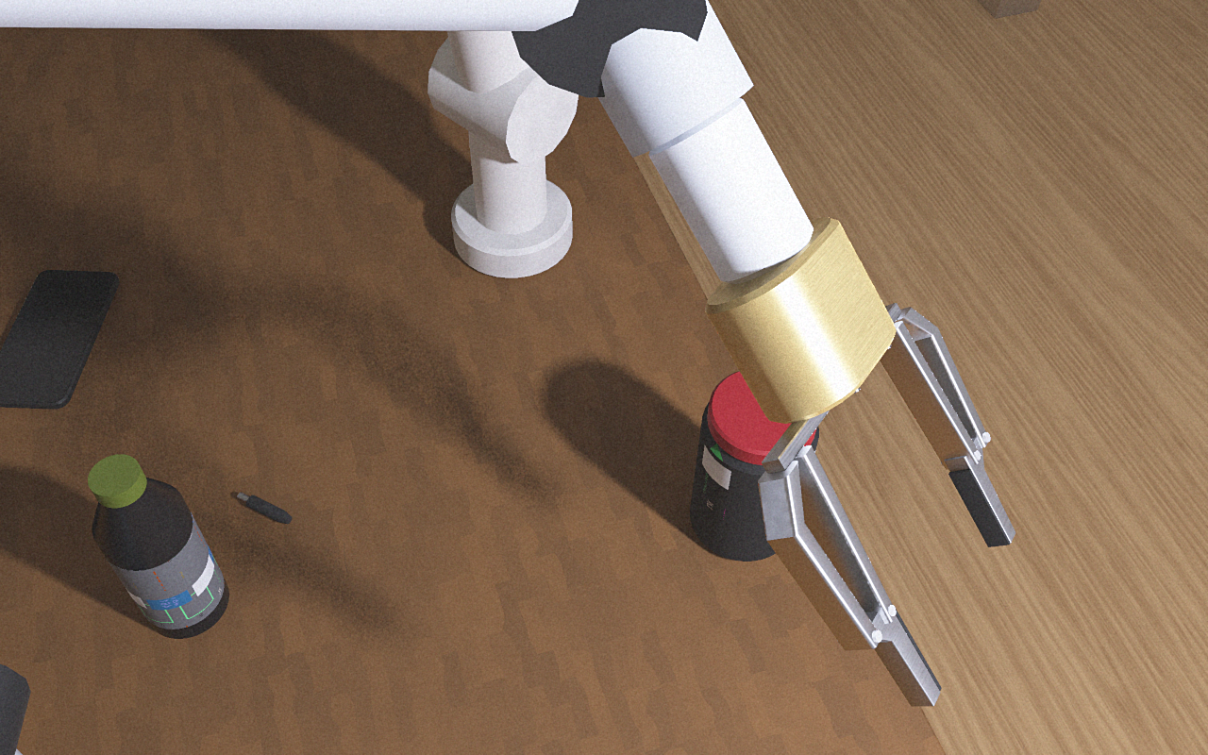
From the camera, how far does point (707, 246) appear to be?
0.447m

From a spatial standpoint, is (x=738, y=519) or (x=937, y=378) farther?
(x=738, y=519)

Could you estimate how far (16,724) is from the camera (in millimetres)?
558

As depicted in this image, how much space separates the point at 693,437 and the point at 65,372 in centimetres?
50.9

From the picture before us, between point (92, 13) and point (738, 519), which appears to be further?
point (738, 519)

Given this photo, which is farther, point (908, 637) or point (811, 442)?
point (811, 442)

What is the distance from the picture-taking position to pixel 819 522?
1.450 feet

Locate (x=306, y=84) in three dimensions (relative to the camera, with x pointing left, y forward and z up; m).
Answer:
(0.307, 1.164, 0.303)

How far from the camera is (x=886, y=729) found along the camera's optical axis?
743 mm

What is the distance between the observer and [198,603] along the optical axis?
0.756m

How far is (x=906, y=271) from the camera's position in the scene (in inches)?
74.74

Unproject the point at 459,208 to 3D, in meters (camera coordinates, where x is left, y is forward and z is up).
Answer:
(0.128, 1.000, 0.150)

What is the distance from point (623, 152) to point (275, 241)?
341 mm

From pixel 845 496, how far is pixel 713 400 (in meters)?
0.931

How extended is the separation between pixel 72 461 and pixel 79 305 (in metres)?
0.159

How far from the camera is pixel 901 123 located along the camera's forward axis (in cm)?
214.4

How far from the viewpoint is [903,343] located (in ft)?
1.639

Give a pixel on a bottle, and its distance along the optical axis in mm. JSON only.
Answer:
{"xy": [156, 549], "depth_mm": 693}
